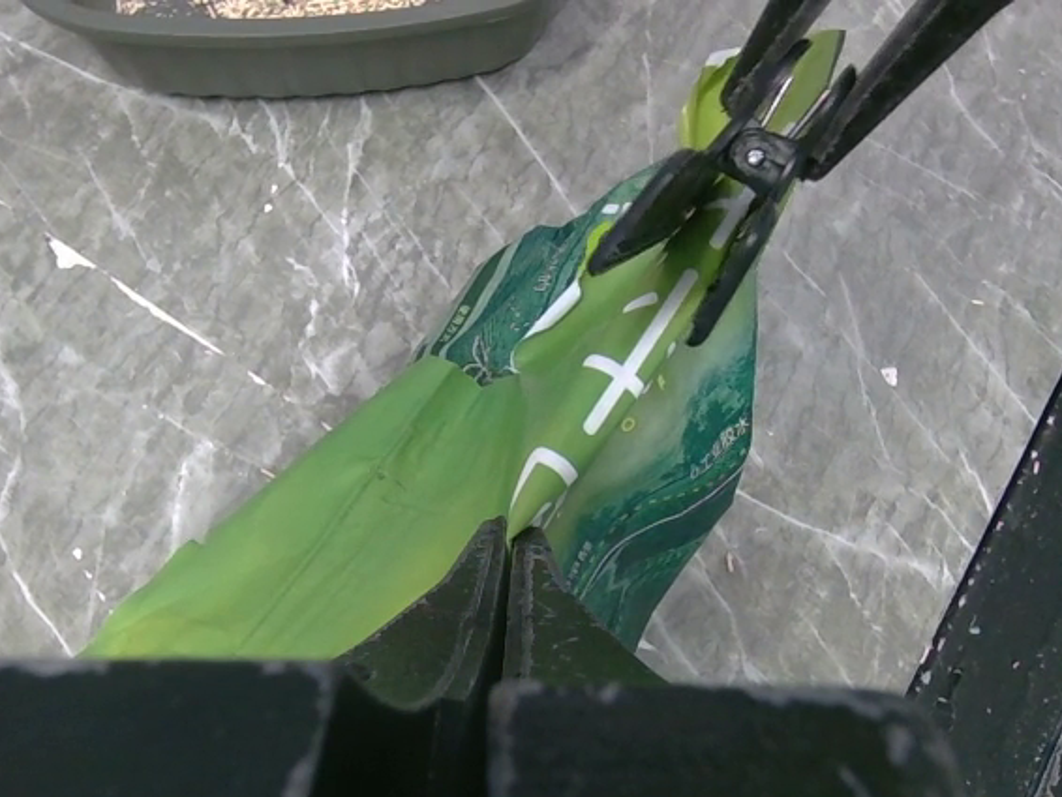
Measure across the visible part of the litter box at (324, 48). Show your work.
Actual size ≈ 19.4 cm
Endpoints: (96, 48), (530, 48)
Apparent size = 530 - 96 = 434 px
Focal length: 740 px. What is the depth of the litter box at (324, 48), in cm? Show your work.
Depth = focal length · actual size / apparent size = 740 · 19.4 / 434 = 33.1 cm
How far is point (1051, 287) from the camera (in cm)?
37.1
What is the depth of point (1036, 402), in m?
0.35
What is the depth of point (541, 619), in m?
0.10
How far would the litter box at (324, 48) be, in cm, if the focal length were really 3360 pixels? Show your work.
Depth = focal length · actual size / apparent size = 3360 · 19.4 / 434 = 150.2 cm
